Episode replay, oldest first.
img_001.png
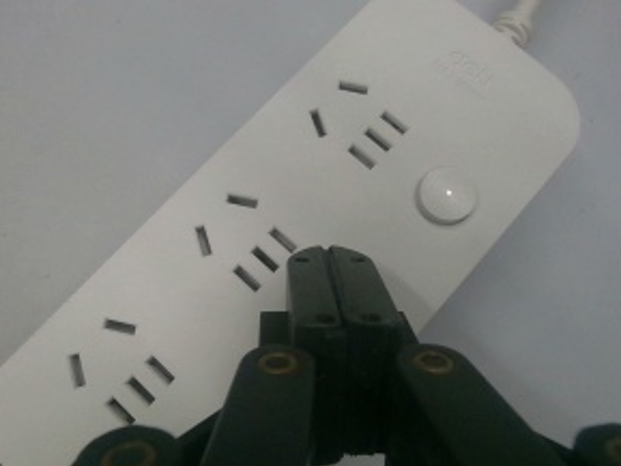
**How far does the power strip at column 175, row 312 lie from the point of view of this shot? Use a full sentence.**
The depth of the power strip at column 175, row 312 is 11.1 centimetres.

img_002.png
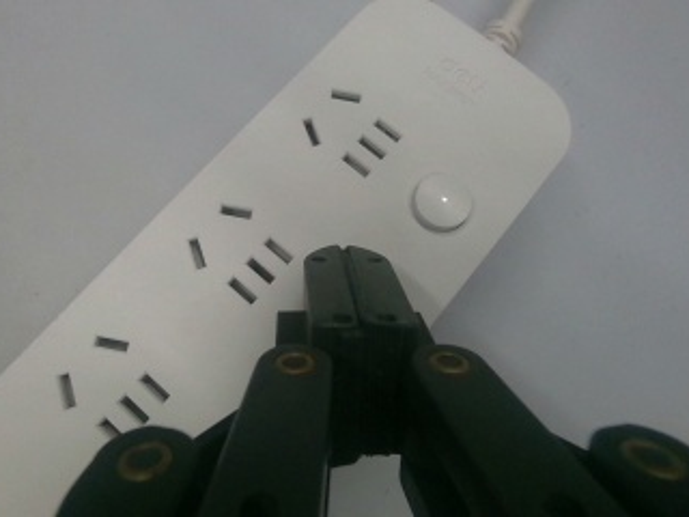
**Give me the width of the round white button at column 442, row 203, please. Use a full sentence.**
The real width of the round white button at column 442, row 203 is roughly 1.4 centimetres.

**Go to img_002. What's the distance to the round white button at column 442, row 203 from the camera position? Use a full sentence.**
From the lens, the round white button at column 442, row 203 is about 11.4 centimetres away.

